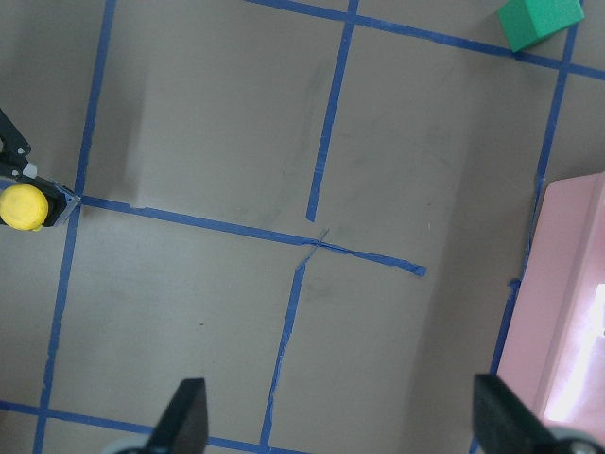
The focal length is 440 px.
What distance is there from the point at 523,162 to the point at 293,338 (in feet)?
1.02

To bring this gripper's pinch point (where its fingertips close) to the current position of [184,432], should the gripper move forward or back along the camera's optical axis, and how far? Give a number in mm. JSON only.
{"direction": "back", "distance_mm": 40}

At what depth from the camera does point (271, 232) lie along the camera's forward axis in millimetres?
467

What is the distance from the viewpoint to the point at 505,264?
480mm

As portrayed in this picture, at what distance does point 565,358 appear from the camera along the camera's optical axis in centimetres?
49.0

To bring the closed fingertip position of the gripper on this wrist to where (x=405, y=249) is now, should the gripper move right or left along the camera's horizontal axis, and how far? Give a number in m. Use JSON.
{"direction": "right", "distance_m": 0.097}

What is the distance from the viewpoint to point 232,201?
0.46m

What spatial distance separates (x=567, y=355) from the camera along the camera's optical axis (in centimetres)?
48.9

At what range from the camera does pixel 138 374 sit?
1.548 ft

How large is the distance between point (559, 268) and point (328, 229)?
22.6 centimetres

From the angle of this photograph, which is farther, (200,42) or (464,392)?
(464,392)

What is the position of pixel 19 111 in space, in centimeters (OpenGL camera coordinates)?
(-29.1, 12.1, -44.7)

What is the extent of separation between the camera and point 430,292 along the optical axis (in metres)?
0.48

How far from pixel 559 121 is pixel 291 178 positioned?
0.29m

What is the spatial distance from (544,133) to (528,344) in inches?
8.80

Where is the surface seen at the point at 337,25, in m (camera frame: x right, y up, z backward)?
(0.035, 0.211, -0.454)

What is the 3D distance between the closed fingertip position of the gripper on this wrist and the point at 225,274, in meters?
0.32

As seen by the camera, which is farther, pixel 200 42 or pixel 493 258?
pixel 493 258

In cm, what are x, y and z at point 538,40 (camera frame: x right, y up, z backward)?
(22.9, 18.4, -42.6)

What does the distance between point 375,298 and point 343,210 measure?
102 mm

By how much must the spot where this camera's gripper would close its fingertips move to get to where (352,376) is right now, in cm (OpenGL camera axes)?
(4.1, -10.5, -32.1)

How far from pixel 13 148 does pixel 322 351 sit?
1.128ft

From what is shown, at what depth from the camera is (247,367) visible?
476 mm

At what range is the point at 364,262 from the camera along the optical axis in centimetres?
47.3
